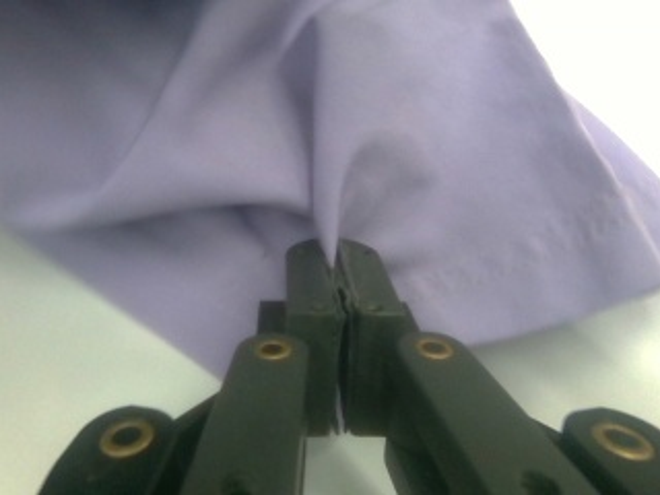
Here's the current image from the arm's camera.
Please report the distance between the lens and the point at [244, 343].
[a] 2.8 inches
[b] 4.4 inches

a

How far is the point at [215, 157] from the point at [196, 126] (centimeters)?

1.1 centimeters

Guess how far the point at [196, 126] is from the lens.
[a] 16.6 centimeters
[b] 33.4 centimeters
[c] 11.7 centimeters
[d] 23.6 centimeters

c

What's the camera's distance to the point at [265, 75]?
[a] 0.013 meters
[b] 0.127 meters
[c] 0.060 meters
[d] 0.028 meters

b

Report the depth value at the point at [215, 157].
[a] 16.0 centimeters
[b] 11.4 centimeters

b

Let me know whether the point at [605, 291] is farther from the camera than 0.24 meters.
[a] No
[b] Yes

a

